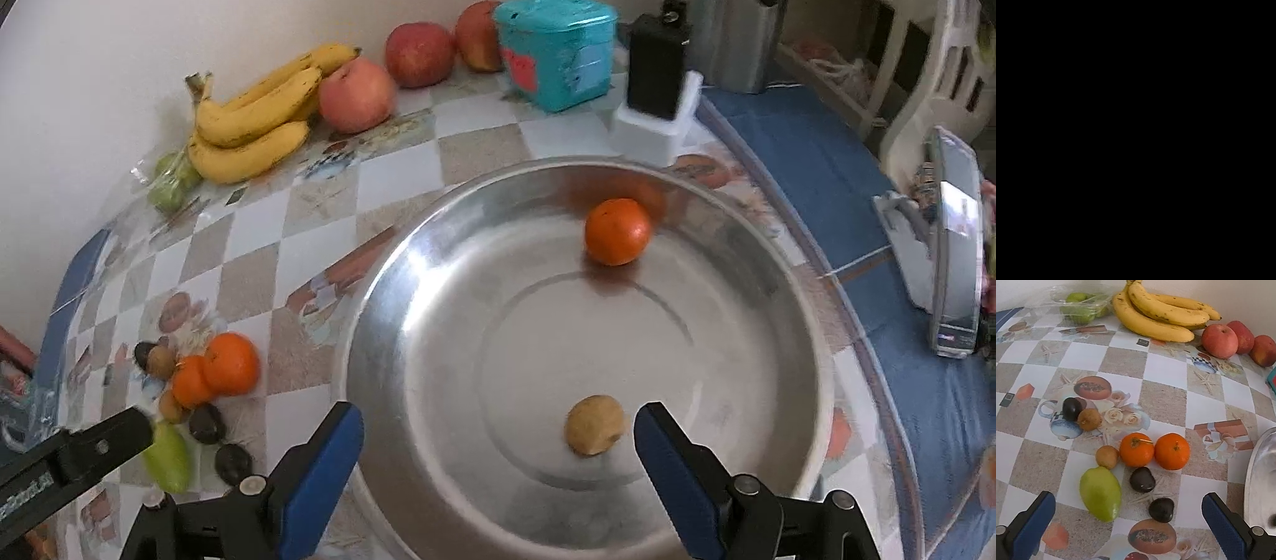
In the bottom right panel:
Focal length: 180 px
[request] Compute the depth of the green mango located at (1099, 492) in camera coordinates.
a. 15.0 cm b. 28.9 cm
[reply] a. 15.0 cm
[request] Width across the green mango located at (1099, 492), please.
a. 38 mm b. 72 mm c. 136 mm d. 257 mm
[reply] a. 38 mm
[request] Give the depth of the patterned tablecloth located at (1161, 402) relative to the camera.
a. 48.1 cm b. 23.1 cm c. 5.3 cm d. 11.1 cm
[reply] b. 23.1 cm
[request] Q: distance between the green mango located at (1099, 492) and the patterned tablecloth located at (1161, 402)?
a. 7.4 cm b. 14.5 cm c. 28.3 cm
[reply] b. 14.5 cm
